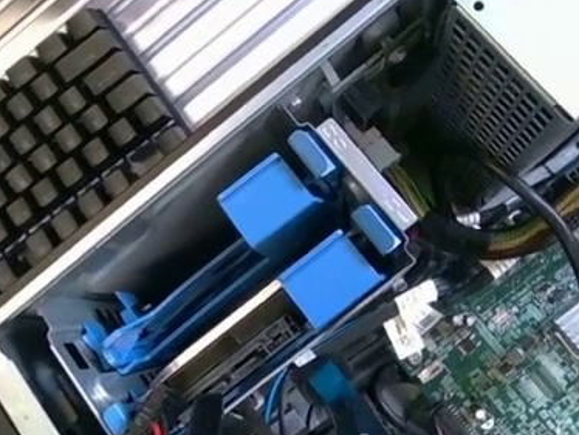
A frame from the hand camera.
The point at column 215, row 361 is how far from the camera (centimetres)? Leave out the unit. 20.0
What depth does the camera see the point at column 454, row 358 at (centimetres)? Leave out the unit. 31.5
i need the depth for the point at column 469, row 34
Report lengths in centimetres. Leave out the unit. 20.2
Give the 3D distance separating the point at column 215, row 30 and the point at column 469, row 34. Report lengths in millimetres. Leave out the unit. 220
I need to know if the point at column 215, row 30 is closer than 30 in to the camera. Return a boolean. true
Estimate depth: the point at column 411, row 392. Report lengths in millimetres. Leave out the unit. 322
